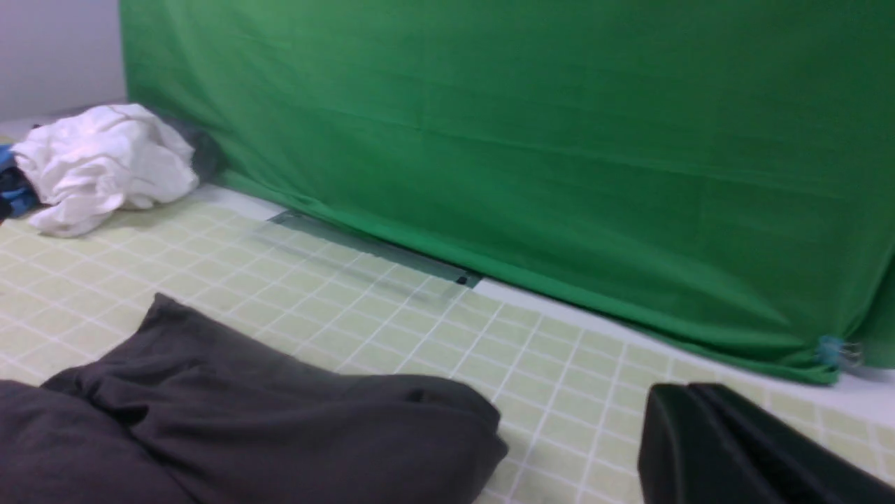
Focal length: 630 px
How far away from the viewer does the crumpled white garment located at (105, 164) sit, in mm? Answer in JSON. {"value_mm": 779}
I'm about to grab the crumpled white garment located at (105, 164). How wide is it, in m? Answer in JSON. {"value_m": 0.199}
